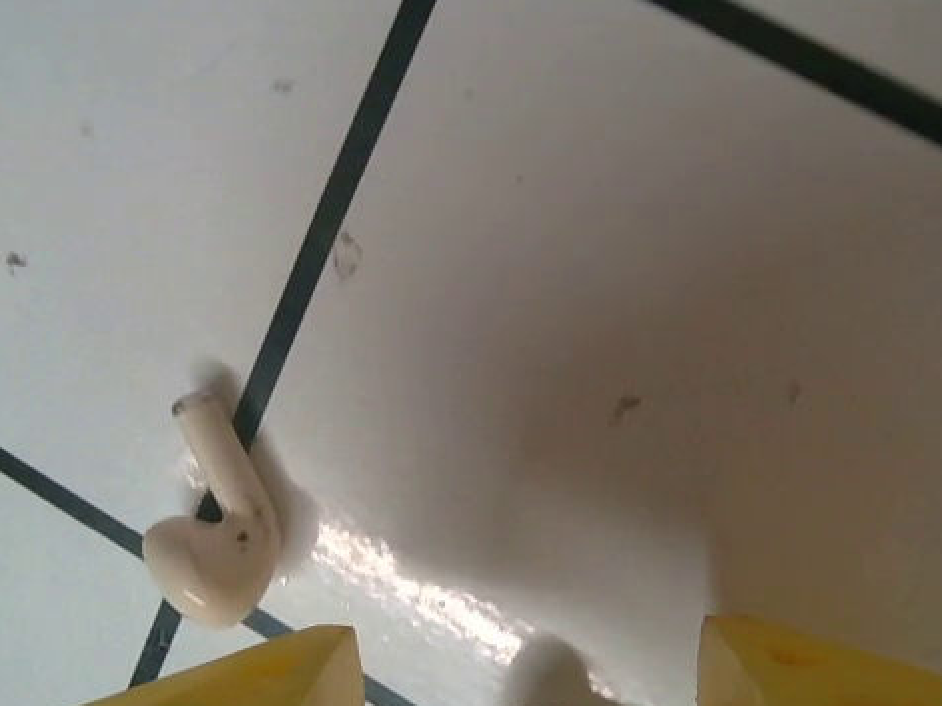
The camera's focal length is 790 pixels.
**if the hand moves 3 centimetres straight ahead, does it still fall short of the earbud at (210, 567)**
Nope

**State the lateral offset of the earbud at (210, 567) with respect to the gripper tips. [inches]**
left 1.6

